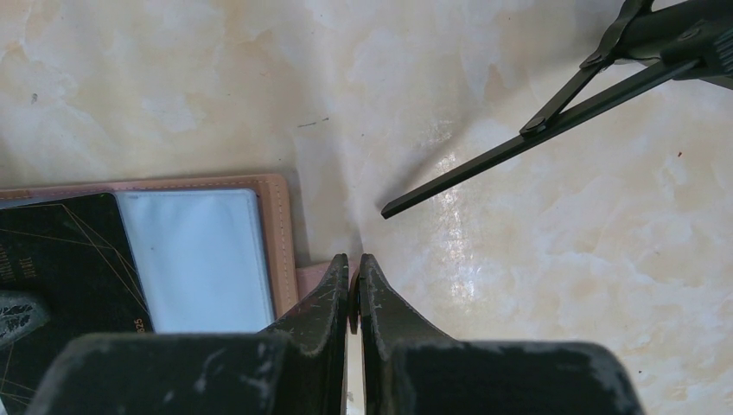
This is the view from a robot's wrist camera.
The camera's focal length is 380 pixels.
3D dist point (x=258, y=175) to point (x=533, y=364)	13.4 cm
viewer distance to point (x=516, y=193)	15.8 cm
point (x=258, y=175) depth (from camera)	15.0 cm
